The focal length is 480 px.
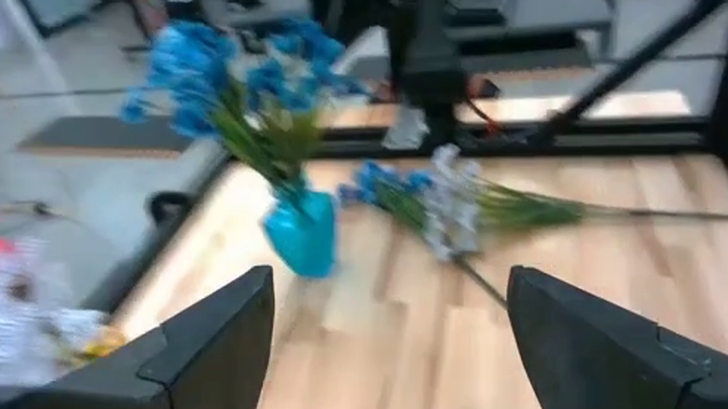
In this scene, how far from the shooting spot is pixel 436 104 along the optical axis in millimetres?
679

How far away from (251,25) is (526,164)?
26.58 inches

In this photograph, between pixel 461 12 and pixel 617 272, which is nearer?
pixel 617 272

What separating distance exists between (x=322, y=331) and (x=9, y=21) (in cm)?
590.5

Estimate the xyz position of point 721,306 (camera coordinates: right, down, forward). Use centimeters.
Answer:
(33.9, 9.7, 45.9)

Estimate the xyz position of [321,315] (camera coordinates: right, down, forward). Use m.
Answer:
(-0.048, 0.124, 0.534)

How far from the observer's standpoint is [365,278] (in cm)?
56.5

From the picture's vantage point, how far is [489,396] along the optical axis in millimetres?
430

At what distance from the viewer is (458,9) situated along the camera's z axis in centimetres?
94.2

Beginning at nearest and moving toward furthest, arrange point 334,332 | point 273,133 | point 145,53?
point 273,133, point 334,332, point 145,53

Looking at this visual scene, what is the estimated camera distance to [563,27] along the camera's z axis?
0.900m

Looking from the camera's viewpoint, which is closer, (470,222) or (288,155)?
(288,155)

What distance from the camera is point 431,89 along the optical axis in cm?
66.1

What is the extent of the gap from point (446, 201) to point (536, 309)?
0.511m

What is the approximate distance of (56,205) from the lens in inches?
96.15

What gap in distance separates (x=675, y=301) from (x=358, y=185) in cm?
39.9

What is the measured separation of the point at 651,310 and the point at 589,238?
0.355 ft

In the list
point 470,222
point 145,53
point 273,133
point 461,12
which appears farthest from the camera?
point 145,53

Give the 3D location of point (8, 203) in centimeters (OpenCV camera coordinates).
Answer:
(-195.9, -0.8, 255.0)

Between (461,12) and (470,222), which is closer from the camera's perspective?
(470,222)

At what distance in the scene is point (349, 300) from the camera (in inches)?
21.36

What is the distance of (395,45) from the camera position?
2.265ft

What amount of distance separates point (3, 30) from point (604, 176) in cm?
601.6
